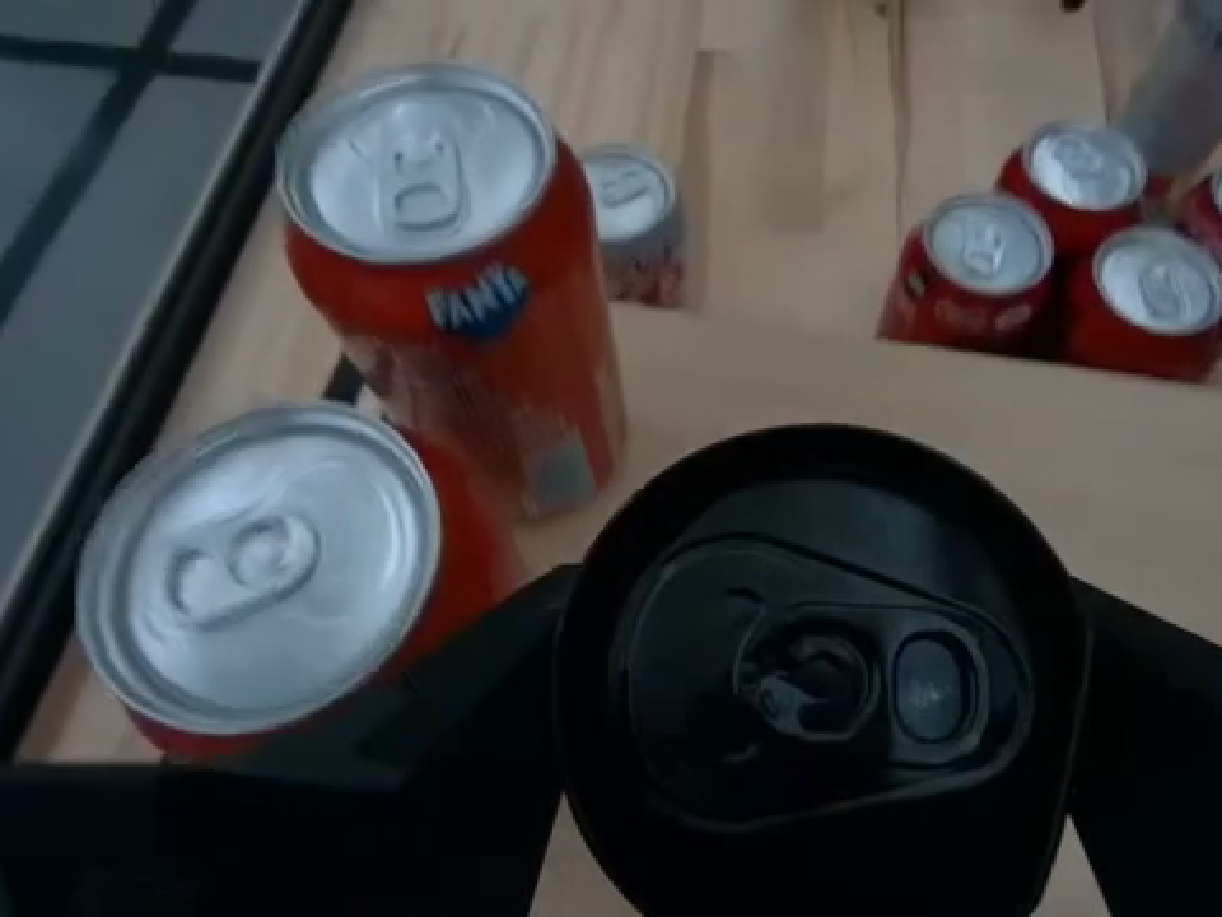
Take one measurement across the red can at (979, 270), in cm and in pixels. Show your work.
Physical size ~ 6.1 cm
Endpoints: (899, 261), (1048, 278)
Size in the image = sqrt((1048 - 899)**2 + (278 - 261)**2) = 150 px
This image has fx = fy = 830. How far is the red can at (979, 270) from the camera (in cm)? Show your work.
Depth = focal length * physical size / size in the image = 830 * 6.1 / 150 = 33.8 cm
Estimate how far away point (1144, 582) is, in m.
0.260
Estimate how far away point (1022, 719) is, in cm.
8.1
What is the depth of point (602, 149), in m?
0.359
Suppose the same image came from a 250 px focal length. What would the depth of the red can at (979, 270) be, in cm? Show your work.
Depth = focal length * physical size / size in the image = 250 * 6.1 / 150 = 10.2 cm
